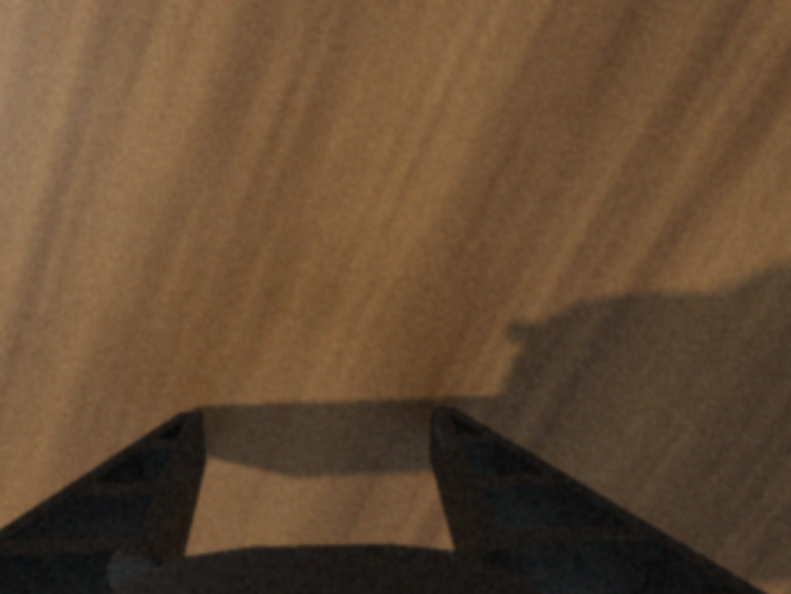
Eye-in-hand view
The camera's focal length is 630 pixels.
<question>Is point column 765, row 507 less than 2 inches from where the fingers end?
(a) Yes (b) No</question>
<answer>b</answer>
